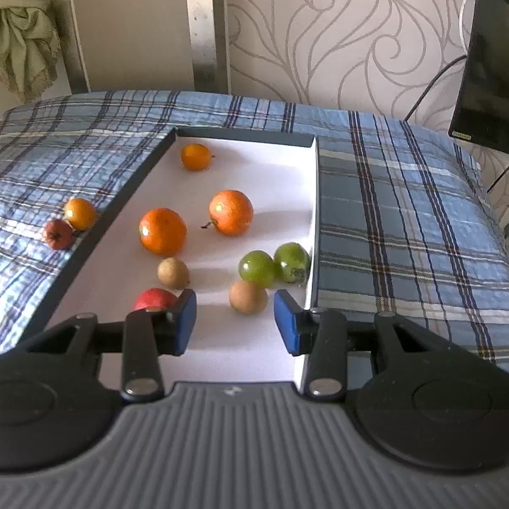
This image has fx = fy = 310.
Centring the orange fruit at (162,230) horizontally in the photo means moving it to the right.
Horizontal centring requires the red fruit at (156,298) to move toward the right.
